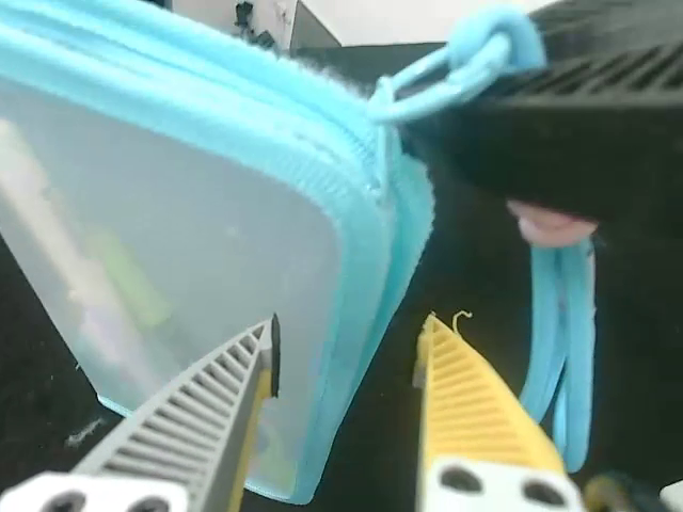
**Question:** is the surface at x=191, y=449 more distant from the lens than the surface at x=364, y=484
Format: JSON
**Answer:** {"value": false}

**Question:** Depth of the surface at x=475, y=415 minus depth of the surface at x=142, y=453, in centimetres? Round it. Format: JSON
**Answer:** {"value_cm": 2}

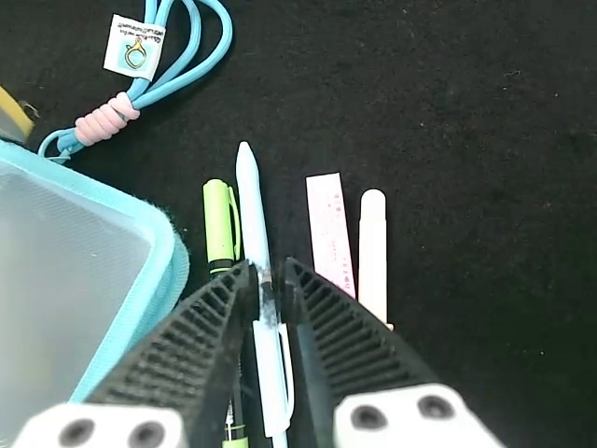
**Question:** is the surface at x=188, y=419 more distant from the lens than the surface at x=587, y=385
Format: JSON
**Answer:** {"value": false}

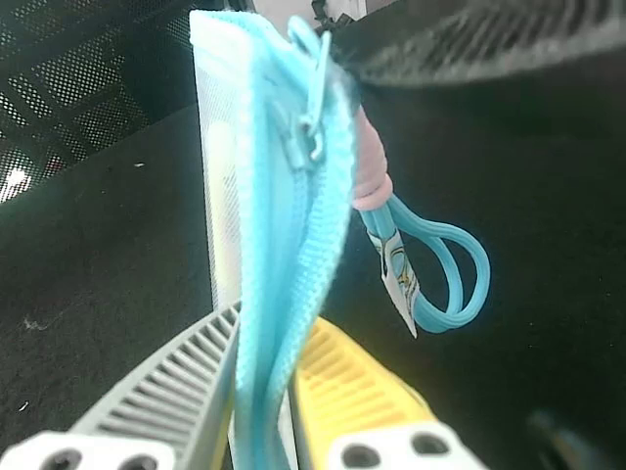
**Question:** is the pouch near x=283, y=215 more distant from the lens than the surface at x=361, y=337
Format: JSON
**Answer:** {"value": false}

